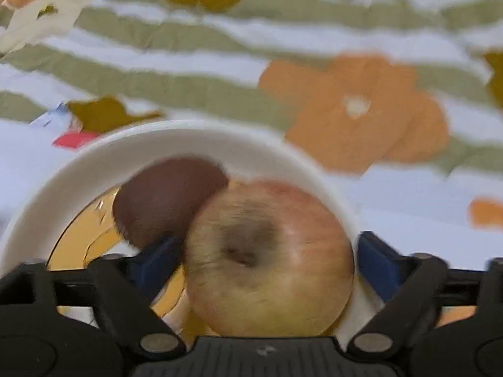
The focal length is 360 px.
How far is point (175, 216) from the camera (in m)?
0.170
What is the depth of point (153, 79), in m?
0.559
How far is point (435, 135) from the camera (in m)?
0.468
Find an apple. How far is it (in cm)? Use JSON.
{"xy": [268, 253], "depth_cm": 11.7}
